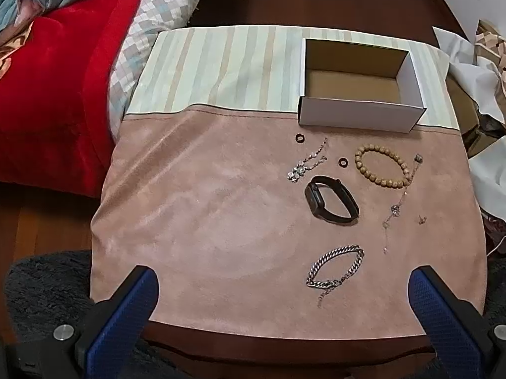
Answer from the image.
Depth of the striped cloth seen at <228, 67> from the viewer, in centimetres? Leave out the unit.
50.2
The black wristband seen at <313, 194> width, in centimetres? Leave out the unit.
7.5
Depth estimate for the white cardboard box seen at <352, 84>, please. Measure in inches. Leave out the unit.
19.3
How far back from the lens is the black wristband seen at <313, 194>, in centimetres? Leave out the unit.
40.2
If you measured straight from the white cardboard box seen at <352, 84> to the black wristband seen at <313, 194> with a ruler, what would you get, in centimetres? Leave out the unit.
21.5
